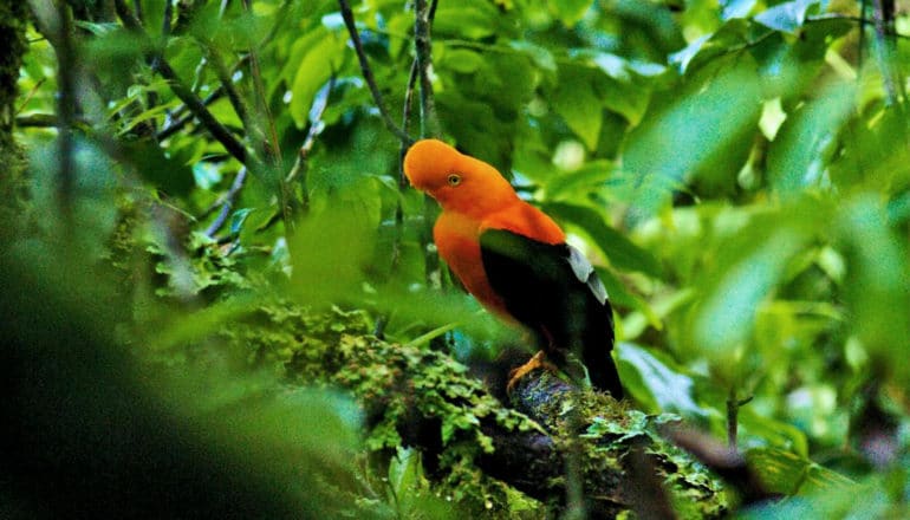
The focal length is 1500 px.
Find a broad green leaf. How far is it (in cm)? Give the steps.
Position in the image: (695, 134)
Edge pixels: (632, 200), (755, 75)
Span in pixels = √((755 − 632)² + (200 − 75)²) = 175 px
Actual span ≈ 10.7 cm
Depth = focal length × actual span ÷ span in pixels = 1500 × 10.7 ÷ 175 = 91.7 cm
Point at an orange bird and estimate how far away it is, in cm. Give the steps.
Position in the image: (515, 260)
Edge pixels: (416, 144), (622, 395)
Span in pixels = √((622 − 416)² + (395 − 144)²) = 325 px
Actual span ≈ 30.7 cm
Depth = focal length × actual span ÷ span in pixels = 1500 × 30.7 ÷ 325 = 141.7 cm
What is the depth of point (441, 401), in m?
1.06
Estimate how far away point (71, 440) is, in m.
0.70
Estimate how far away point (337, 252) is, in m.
0.74
